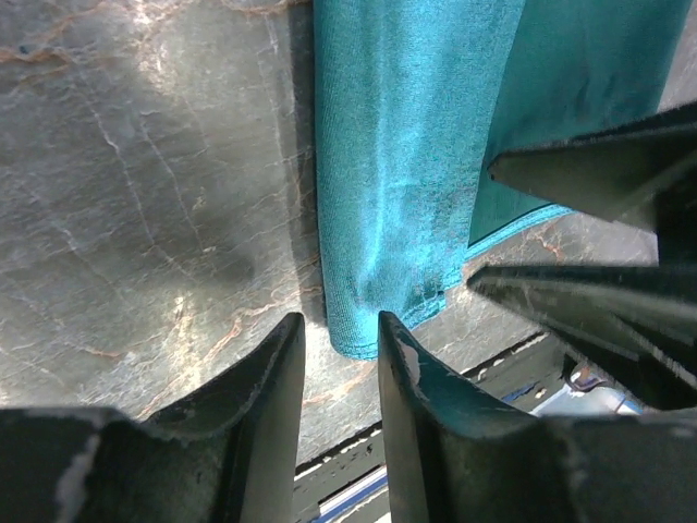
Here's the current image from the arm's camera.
Out of pixel <297, 144> and pixel <169, 87>, which one is the farther away? Answer in a sentence.
Pixel <297, 144>, it's more distant.
Has pixel <681, 344> got more than 0.07 metres of space between it and the camera? Write 1 for yes and 0 for no.
1
distance camera pixel <657, 210>
Tell me briefly.
Maybe 0.179 metres.
